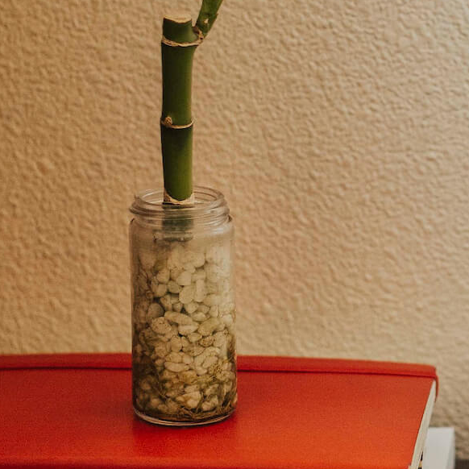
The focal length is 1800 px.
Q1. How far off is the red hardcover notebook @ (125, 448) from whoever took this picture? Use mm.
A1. 727 millimetres

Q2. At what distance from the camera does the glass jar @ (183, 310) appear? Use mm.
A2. 742 millimetres

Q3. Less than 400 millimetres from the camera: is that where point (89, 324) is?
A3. no

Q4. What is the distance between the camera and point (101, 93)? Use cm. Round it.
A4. 84 centimetres

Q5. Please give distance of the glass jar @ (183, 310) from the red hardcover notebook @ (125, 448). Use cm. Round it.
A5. 6 centimetres

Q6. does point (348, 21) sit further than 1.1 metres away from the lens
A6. no

